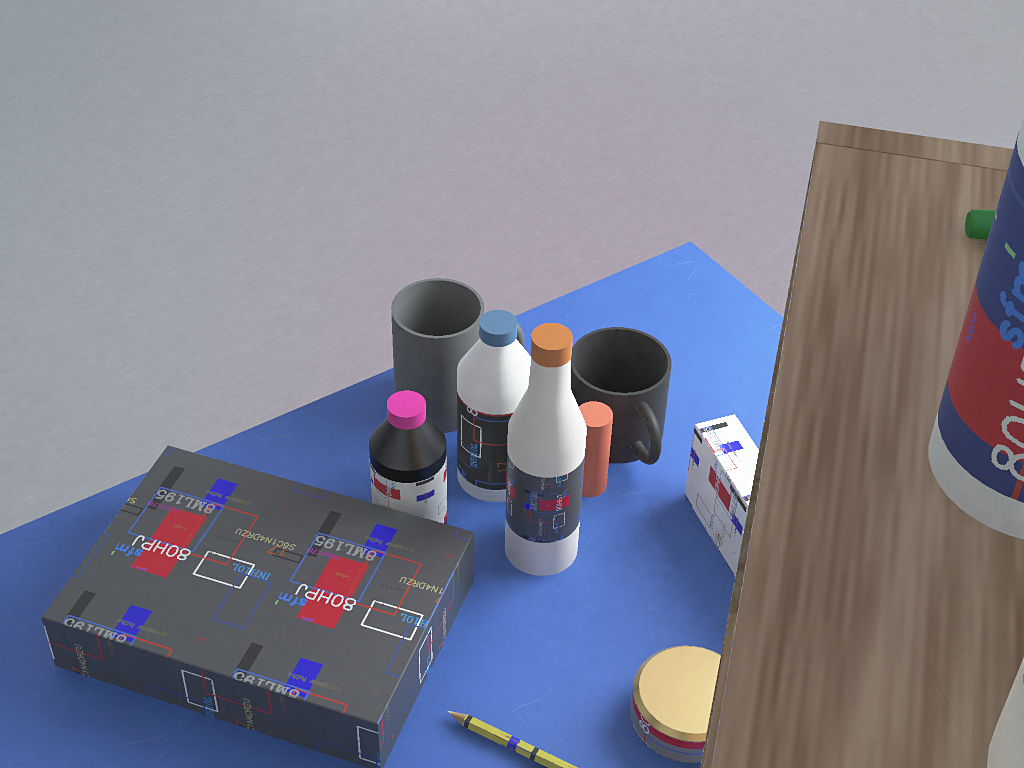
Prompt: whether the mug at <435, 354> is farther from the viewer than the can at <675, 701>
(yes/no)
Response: Yes

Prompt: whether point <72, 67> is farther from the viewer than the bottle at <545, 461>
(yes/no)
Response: Yes

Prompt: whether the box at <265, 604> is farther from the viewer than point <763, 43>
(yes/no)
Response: No

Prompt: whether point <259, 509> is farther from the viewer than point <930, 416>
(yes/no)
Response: Yes

